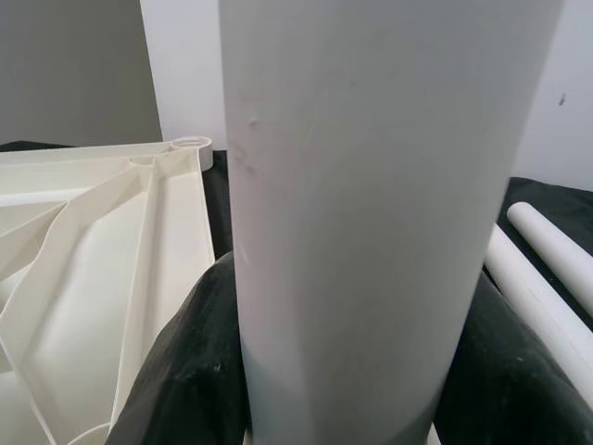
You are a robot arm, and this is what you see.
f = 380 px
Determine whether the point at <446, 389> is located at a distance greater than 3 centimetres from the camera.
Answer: Yes.
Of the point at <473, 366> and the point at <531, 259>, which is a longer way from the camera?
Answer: The point at <531, 259>.
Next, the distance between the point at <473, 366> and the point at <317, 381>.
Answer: Roughly 2.4 centimetres.
